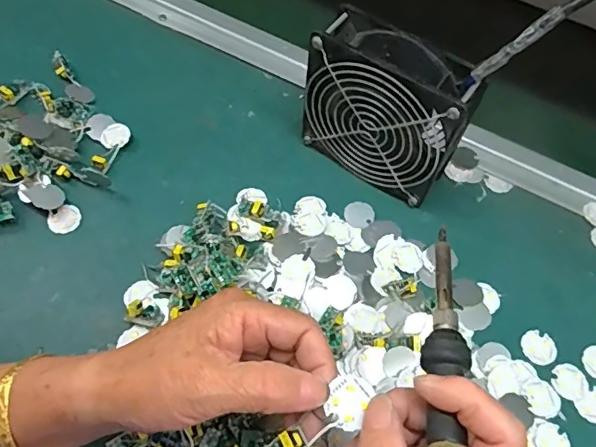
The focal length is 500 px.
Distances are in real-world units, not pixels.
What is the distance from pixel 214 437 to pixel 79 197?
0.22 m

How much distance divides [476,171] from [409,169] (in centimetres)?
8.7

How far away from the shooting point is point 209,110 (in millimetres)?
457

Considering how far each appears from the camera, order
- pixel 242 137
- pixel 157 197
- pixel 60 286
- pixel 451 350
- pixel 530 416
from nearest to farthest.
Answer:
pixel 451 350, pixel 530 416, pixel 60 286, pixel 157 197, pixel 242 137

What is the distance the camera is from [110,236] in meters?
0.39

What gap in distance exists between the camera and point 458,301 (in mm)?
372

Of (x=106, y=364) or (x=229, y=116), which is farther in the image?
(x=229, y=116)

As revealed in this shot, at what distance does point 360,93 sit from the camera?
35.8 cm

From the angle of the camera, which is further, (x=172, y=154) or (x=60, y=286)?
(x=172, y=154)

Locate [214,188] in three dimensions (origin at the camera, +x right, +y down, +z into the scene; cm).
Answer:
(-6.9, -2.9, 41.4)

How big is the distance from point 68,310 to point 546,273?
361mm

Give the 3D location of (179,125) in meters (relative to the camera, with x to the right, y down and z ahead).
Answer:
(-0.106, -0.087, 0.445)

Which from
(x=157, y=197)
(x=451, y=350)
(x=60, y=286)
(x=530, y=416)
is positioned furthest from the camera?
(x=157, y=197)

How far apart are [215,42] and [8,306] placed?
306 millimetres

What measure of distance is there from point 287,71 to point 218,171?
133 mm

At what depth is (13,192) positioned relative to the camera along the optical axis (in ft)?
1.29

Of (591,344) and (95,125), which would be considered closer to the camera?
(591,344)

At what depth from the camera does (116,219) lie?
0.40m

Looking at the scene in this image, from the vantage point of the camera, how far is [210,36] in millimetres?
503

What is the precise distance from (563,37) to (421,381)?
45.4 cm

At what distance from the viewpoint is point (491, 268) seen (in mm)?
387

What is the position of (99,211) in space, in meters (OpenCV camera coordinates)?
(-0.158, -0.010, 0.399)

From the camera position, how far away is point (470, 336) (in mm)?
360
